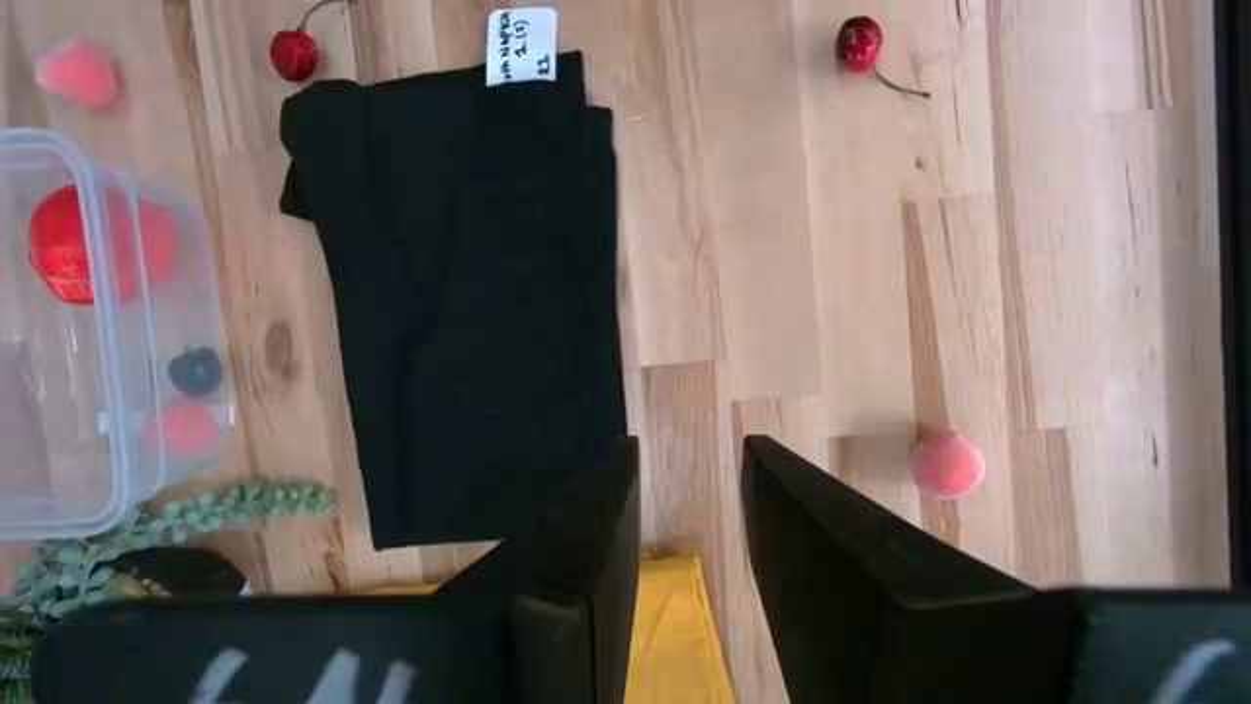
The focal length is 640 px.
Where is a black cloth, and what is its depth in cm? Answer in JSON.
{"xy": [454, 173], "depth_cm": 31.5}
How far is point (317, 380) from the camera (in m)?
0.343
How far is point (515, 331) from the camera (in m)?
0.319
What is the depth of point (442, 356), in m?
0.322
